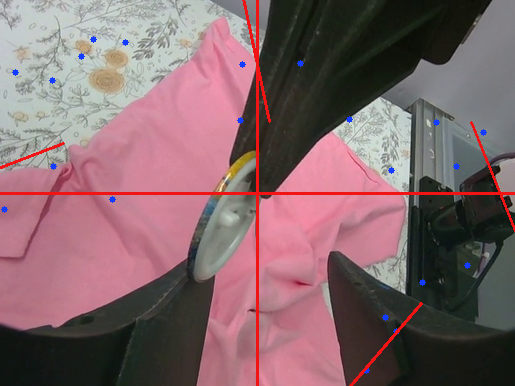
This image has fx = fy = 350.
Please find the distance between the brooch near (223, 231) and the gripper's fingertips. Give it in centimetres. 5.5 cm.
